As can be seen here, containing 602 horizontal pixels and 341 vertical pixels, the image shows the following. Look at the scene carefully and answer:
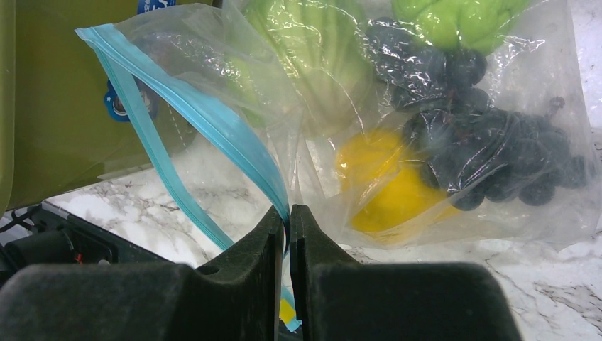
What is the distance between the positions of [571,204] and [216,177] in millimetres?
278

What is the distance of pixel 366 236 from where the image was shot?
0.228 meters

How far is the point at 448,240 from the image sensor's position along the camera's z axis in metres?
0.220

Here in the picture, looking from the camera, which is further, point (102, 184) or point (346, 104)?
point (102, 184)

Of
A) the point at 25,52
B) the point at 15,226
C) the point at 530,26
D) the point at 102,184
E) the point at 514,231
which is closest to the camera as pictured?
the point at 25,52

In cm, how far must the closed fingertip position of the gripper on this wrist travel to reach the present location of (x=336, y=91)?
7.9

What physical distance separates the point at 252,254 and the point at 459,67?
0.129 m

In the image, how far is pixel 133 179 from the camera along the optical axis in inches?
14.21

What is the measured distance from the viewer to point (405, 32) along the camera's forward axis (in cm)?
15.0

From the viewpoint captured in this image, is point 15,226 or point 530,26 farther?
point 15,226

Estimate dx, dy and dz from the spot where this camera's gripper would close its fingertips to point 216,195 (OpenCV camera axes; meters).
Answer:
(-0.081, 0.005, 0.162)

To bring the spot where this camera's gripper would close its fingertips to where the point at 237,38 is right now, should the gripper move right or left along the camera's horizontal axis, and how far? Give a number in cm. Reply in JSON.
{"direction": "left", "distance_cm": 3.4}

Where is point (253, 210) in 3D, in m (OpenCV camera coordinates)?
(-0.048, 0.036, 0.295)

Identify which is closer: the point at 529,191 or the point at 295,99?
the point at 529,191

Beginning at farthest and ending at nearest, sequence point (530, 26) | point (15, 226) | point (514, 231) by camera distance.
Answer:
point (15, 226) → point (514, 231) → point (530, 26)

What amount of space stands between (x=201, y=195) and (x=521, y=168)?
274 mm

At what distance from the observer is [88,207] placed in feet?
1.355

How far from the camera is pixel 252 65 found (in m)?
0.188

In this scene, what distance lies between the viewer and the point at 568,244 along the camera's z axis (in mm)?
193

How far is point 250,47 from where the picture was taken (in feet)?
0.616

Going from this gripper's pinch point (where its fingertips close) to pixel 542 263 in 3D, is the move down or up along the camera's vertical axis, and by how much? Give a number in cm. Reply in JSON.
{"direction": "down", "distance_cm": 4.2}

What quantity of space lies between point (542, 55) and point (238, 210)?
25.9 cm

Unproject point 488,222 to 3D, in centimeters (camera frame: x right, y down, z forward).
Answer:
(12.3, 3.3, 20.3)

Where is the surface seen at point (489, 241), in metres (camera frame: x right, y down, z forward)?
(0.130, 0.048, 0.212)

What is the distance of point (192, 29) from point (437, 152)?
15.3 centimetres

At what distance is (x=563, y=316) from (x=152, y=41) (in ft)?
0.995

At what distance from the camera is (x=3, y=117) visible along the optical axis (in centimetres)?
14.2
